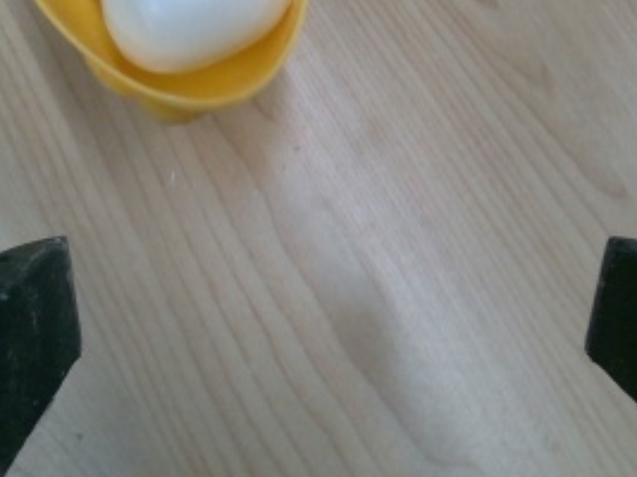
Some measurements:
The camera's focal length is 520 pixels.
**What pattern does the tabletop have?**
It has wavy wood-grain lines running diagonally.

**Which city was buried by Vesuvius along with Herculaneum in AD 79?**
Pompeii

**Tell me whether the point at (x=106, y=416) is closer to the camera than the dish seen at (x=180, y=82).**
no

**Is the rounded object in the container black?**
No, the rounded object is white.

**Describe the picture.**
A yellow cup-like container holding a smooth white rounded object sits on a light wood-look surface, with dark gripper fingers at the left and right edges.

